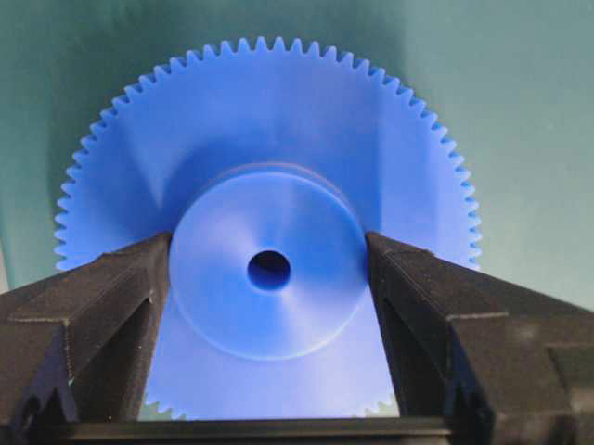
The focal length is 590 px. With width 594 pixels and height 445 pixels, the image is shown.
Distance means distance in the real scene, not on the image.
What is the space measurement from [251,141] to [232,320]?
0.163 feet

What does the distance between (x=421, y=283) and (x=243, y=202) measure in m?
0.057

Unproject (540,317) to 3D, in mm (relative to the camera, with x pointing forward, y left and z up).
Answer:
(96, -42, -16)

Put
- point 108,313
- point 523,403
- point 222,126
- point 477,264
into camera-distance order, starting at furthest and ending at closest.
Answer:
1. point 477,264
2. point 222,126
3. point 108,313
4. point 523,403

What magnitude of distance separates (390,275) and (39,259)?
11.2cm

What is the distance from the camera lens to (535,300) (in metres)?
0.104

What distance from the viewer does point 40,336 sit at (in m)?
0.095

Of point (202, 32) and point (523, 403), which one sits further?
point (202, 32)

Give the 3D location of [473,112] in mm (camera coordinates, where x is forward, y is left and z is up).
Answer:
(178, -57, 32)

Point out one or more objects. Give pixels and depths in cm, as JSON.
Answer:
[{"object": "large gear", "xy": [278, 314], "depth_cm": 16.3}]

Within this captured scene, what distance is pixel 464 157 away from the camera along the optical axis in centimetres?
18.1

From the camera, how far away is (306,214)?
6.19 inches

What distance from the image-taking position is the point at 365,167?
0.542 ft

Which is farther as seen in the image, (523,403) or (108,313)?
(108,313)

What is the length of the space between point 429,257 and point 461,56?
7.1cm

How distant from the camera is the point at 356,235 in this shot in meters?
0.158

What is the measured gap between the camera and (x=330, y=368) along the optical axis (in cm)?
17.6

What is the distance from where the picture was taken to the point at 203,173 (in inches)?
6.43
